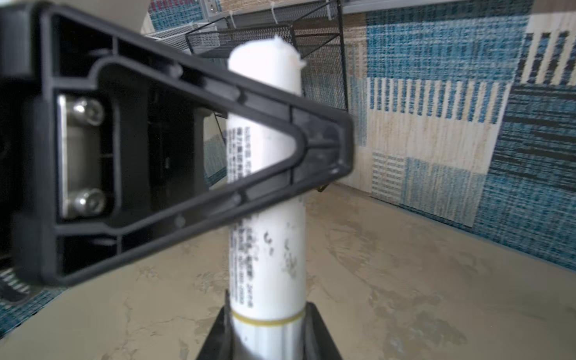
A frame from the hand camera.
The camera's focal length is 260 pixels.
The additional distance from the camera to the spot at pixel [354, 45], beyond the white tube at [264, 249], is 423 mm.
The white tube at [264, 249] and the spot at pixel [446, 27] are 461 mm apart.
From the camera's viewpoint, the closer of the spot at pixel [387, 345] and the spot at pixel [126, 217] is the spot at pixel [126, 217].
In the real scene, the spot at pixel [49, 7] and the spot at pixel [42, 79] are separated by 16 mm, point to point.
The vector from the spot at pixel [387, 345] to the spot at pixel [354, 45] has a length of 466 mm.
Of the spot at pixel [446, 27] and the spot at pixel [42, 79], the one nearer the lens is the spot at pixel [42, 79].
